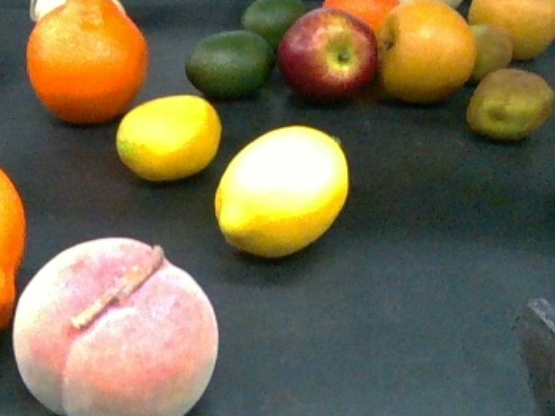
What distance separates pixel x=291, y=164 from the camera? Report lengths in centimeters. Answer: 35.9 centimetres
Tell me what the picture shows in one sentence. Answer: Various fruits, including a peach, yellow lemons, a red apple and oranges, are spread out on a dark surface.
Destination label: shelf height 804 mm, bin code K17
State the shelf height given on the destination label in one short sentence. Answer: The shelf height is 804 mm.
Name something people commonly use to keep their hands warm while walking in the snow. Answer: Gloves or mittens
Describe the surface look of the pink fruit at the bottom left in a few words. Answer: Mottled pale pink with a crease
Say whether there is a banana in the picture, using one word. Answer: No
